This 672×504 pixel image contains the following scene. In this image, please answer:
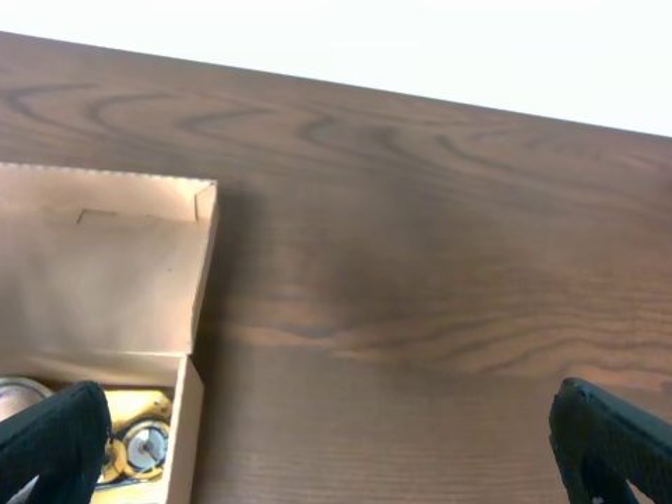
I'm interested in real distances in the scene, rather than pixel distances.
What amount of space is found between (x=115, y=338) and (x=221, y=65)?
0.396 m

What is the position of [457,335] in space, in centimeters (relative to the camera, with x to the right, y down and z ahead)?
(11.6, 8.0, 43.8)

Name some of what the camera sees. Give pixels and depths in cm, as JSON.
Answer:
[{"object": "container", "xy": [79, 280], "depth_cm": 32.7}]

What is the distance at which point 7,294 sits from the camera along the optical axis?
312mm

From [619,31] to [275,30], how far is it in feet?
1.251

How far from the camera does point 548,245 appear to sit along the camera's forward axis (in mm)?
503

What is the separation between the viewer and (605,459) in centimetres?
8.0

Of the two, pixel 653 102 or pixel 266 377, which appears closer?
pixel 266 377

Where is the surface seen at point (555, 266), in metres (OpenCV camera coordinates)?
(0.235, 0.016, 0.492)

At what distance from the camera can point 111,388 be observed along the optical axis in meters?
0.366

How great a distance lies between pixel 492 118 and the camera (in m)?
0.588

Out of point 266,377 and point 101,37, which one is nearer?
point 266,377

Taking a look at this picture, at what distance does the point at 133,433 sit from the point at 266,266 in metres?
0.184

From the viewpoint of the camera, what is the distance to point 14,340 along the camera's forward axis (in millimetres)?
289

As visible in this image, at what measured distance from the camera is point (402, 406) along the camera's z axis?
0.399m

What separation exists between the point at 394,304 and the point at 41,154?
398 mm

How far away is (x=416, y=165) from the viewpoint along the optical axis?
20.94 inches

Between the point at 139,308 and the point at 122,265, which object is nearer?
the point at 139,308
